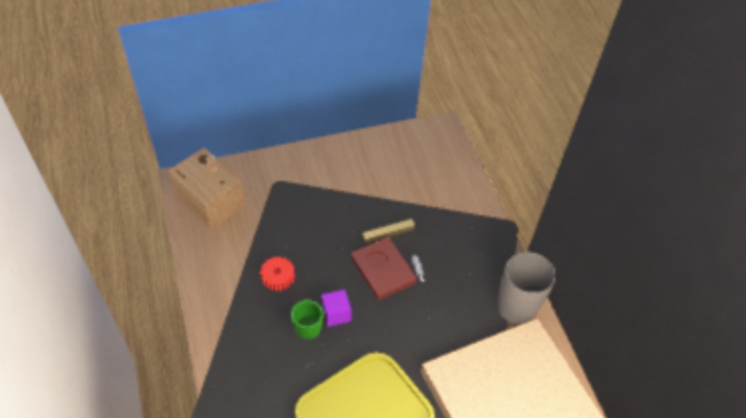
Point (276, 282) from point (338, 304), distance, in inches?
4.4 inches.
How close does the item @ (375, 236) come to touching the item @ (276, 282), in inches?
5.1 inches.
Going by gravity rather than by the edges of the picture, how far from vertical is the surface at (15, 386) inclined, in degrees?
0 deg.
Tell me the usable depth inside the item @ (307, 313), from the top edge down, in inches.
1.5 inches.
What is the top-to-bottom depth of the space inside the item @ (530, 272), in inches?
3.7 inches.
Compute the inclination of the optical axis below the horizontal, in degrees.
52 deg.
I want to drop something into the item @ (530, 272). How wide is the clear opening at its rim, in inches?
2.7 inches.
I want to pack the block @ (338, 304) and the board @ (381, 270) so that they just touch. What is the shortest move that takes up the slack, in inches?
1.9 inches.
